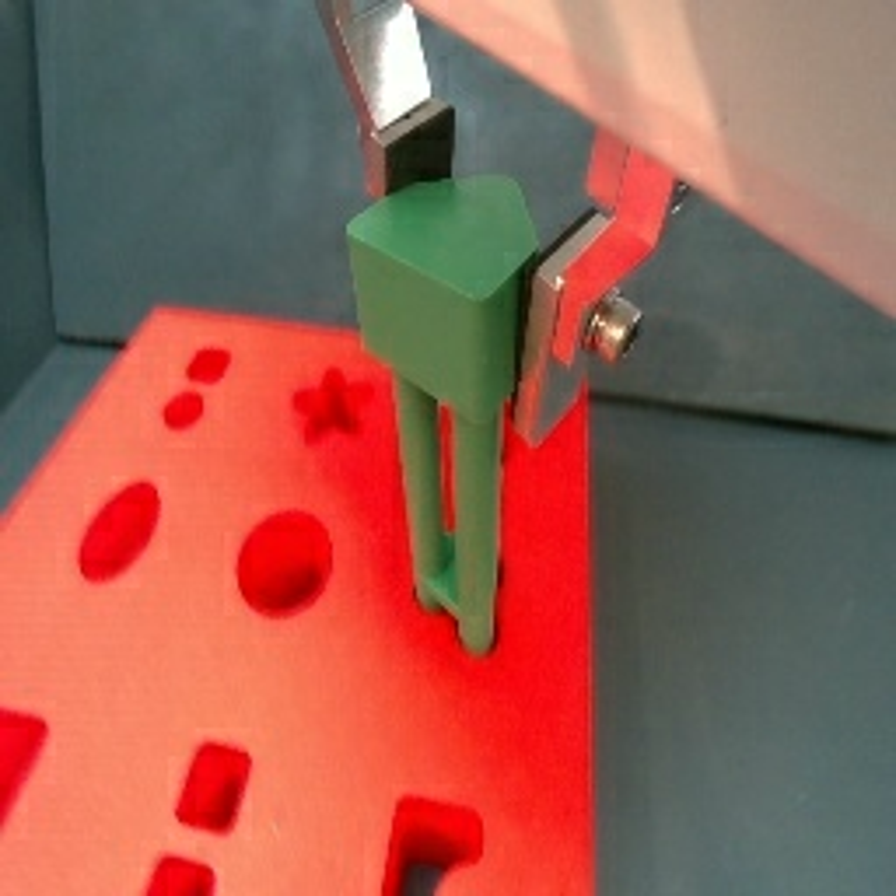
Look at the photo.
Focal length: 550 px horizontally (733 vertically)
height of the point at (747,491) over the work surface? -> 0.0 centimeters
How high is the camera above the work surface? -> 21.8 centimeters
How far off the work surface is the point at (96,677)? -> 4.9 centimeters
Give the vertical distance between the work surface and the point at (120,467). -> 4.9 centimeters
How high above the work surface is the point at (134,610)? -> 4.9 centimeters
